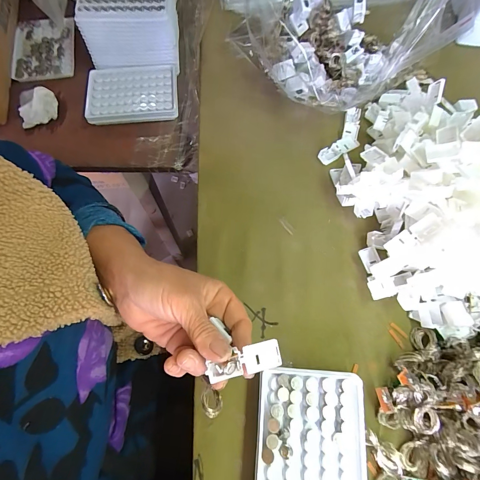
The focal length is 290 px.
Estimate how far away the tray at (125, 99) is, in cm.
43.2
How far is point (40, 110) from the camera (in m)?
0.399
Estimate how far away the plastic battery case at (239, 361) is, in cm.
21.6
